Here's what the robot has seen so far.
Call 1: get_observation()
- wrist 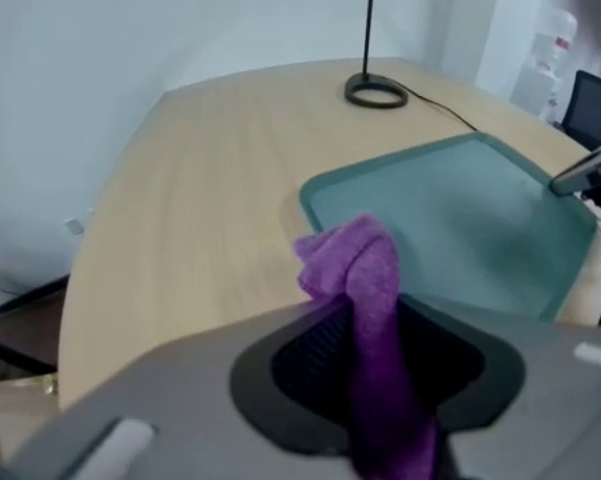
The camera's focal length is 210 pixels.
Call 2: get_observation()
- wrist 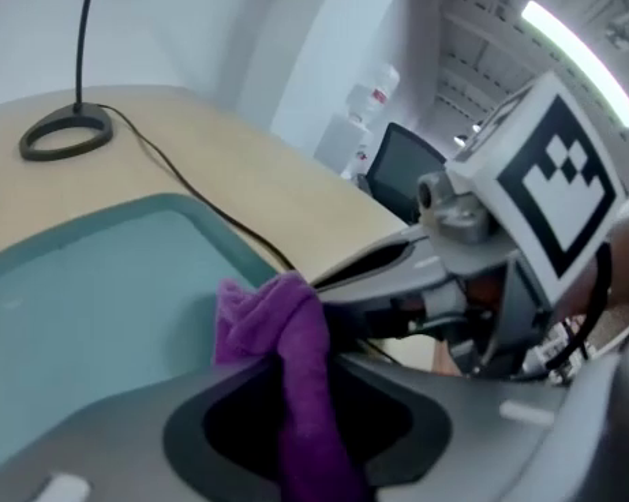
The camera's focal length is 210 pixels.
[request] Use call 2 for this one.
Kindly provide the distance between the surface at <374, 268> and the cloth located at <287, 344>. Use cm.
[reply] around 8.4 cm
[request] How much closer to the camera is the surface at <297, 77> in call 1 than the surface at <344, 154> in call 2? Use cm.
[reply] 80.2 cm
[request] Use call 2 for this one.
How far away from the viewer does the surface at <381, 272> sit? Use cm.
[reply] around 11.1 cm
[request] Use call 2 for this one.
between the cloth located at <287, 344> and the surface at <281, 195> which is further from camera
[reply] the surface at <281, 195>
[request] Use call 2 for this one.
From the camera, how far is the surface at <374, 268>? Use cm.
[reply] around 15.2 cm
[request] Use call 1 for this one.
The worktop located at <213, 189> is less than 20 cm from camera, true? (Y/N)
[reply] N
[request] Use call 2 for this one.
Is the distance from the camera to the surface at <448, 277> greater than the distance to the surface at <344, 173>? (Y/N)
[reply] N
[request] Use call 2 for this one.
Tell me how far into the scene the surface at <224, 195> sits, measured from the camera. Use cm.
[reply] around 21.7 cm
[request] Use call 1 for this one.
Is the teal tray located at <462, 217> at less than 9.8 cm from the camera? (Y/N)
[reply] N
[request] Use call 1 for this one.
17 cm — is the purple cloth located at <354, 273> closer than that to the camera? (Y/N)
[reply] Y
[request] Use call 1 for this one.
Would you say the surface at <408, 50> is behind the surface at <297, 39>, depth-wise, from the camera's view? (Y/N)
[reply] Y
